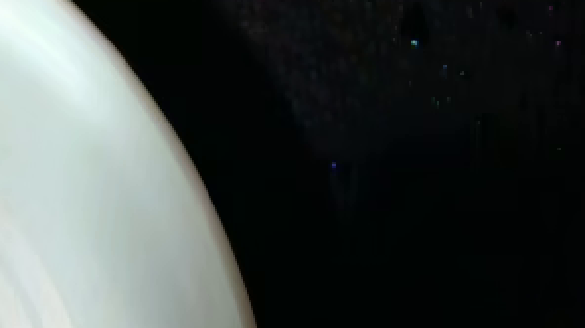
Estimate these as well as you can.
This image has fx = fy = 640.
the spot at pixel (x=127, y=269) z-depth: 10.1 cm
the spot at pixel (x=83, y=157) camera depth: 10.3 cm
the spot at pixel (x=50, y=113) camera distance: 10.4 cm
